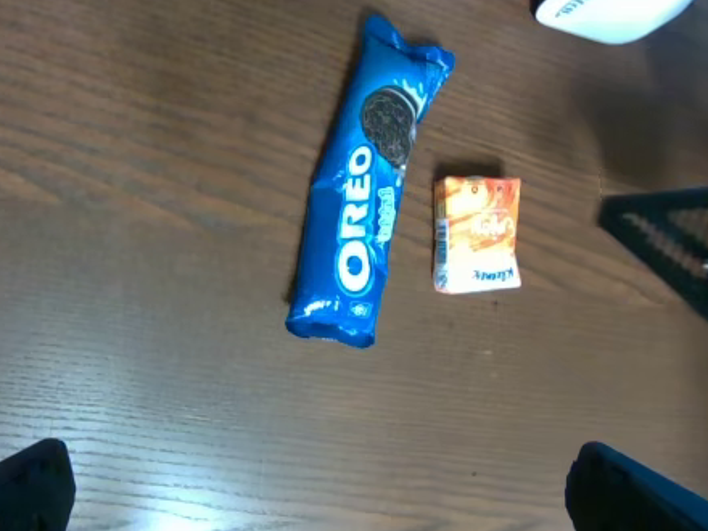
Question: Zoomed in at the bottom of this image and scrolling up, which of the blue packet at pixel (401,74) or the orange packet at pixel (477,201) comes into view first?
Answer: The orange packet.

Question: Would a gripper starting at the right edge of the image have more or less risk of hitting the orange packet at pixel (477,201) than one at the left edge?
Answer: More.

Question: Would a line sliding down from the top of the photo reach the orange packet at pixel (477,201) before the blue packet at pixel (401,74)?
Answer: No.

